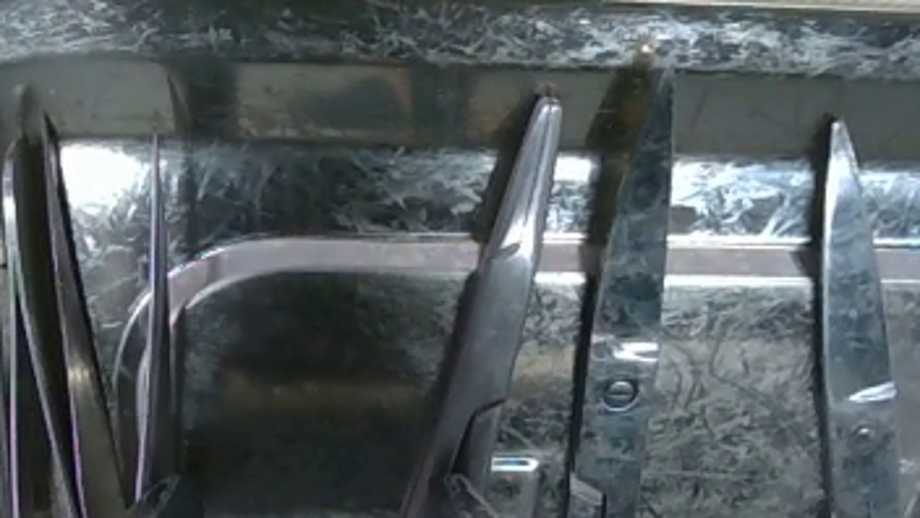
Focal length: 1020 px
Looking at the image, is the thin metal instrument at (858, 380) situated on the gripper's left or right?
=> right
Tell me how much farther the gripper must advance to line up with the thin metal instrument at (858, 380). Report lengths in cm. Round it.
=> 1
